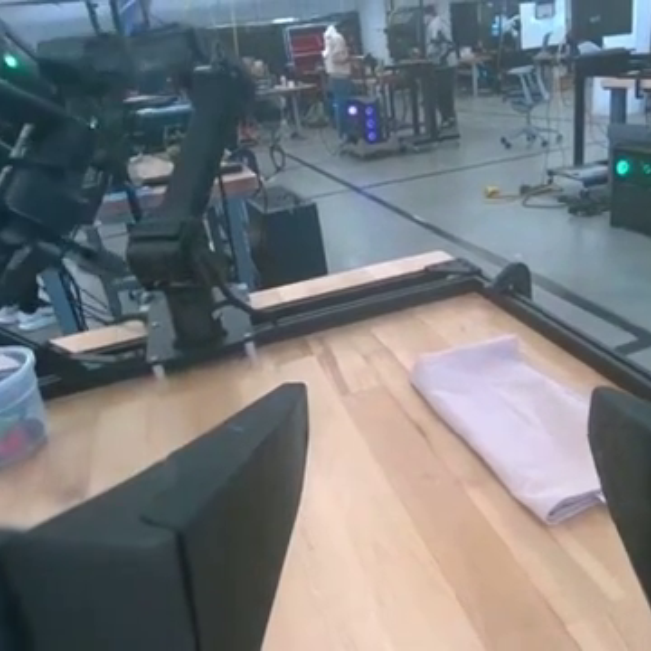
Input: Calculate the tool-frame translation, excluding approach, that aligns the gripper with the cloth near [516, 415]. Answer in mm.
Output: right: 93 millimeters; down: 198 millimeters
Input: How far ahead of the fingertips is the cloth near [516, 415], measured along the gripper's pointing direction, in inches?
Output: 13.8 inches
